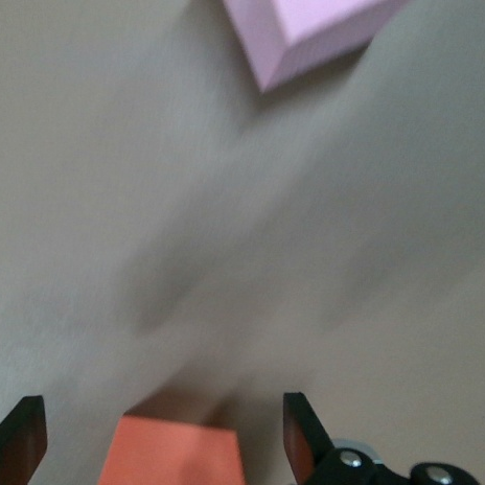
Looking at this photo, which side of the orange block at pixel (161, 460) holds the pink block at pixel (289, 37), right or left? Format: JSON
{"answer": "right"}
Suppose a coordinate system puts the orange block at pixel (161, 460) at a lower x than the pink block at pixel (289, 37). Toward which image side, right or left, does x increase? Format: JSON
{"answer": "right"}
